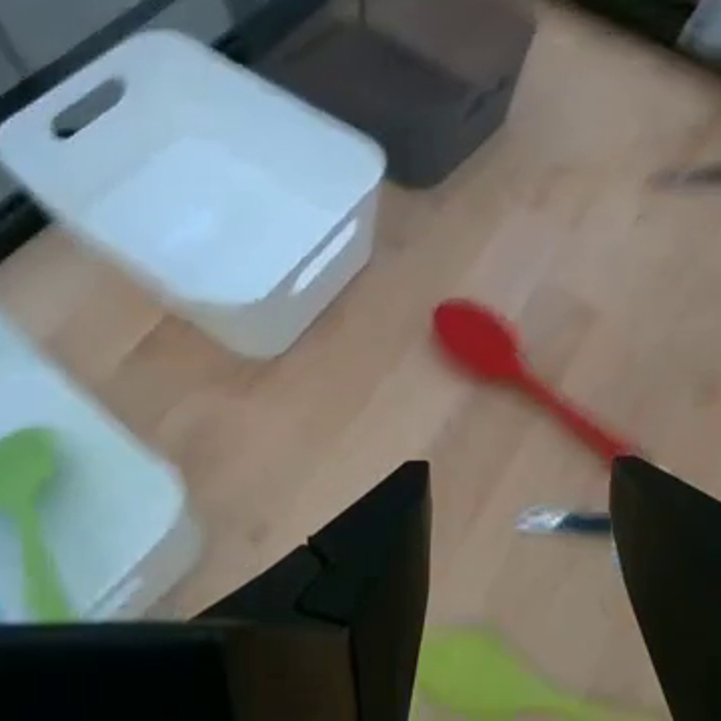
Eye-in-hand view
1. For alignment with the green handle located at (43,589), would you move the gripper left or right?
Left
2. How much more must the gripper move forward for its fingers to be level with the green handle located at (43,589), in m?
0.111 meters
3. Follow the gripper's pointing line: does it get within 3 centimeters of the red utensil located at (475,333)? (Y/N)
N
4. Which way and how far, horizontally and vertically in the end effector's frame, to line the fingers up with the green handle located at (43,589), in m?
0.173 meters to the left / 0.113 meters down
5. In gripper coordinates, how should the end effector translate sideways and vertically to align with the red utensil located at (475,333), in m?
0.001 meters to the right / 0.064 meters down
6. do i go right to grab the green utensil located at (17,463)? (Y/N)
N
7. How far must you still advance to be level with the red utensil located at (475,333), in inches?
11.6 inches
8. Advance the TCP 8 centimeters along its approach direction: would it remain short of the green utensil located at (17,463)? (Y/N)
Y
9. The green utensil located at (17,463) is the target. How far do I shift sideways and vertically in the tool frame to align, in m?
0.233 meters to the left / 0.101 meters down
